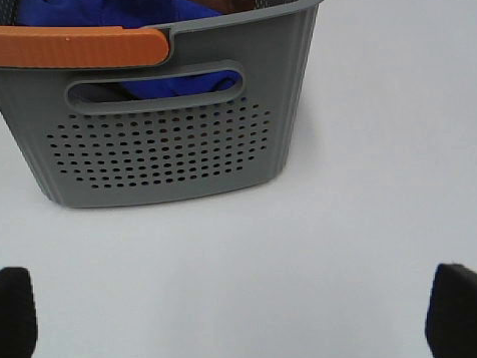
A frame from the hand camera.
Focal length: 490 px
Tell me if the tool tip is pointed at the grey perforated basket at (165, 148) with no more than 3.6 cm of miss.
no
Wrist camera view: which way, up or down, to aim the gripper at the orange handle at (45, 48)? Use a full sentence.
The gripper, to aim squarely at the orange handle at (45, 48), must move in the image up.
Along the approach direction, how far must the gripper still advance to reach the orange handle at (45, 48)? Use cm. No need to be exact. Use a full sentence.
Only counting the approach direction, the orange handle at (45, 48) is forward of the fingertip plane by 20 cm.
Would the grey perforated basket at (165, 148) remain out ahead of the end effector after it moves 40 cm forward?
no
